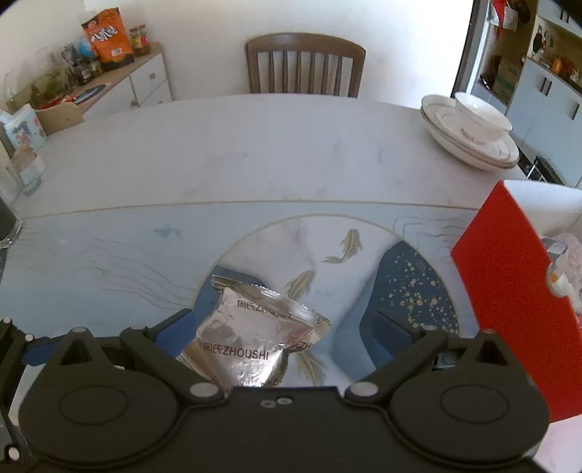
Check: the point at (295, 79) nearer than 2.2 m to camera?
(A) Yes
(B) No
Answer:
(A)
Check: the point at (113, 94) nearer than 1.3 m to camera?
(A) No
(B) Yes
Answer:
(B)
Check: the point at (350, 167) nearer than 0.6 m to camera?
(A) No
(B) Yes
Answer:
(B)
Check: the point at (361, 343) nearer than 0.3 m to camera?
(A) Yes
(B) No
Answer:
(A)
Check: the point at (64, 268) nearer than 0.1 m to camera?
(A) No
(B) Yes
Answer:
(A)
